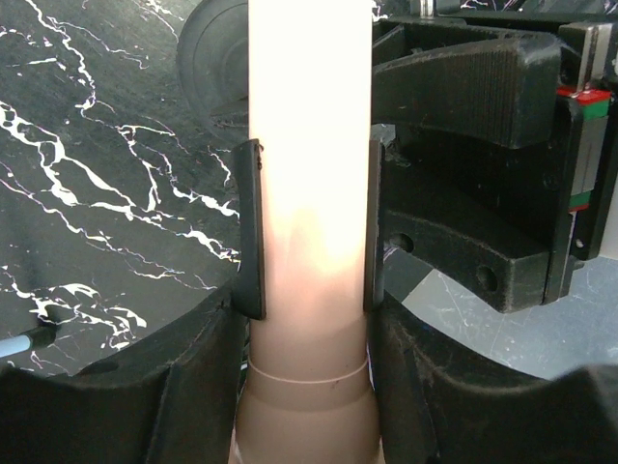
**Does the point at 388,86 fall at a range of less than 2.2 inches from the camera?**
No

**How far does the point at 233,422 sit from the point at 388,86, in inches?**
4 inches

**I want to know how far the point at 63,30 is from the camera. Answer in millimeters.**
276 millimeters

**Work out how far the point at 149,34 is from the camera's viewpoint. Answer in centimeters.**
29 centimeters

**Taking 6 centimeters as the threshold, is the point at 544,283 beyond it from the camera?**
Yes

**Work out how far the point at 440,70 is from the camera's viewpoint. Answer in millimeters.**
105 millimeters

